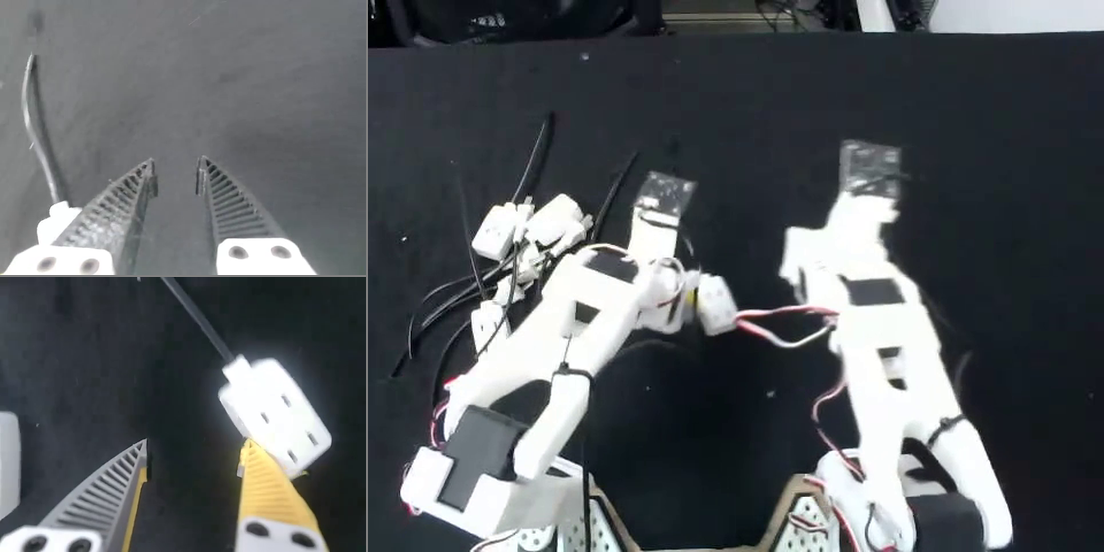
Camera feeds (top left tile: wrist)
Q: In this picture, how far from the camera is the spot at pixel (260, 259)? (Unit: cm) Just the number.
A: 7.4
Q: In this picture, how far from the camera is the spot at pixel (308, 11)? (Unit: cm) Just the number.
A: 18.5
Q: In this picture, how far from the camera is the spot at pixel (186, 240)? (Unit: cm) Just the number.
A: 17.1
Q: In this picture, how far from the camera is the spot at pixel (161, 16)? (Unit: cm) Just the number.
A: 20.8
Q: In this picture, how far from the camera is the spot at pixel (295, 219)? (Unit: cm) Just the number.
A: 16.1
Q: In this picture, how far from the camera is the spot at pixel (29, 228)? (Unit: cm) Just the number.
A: 19.5
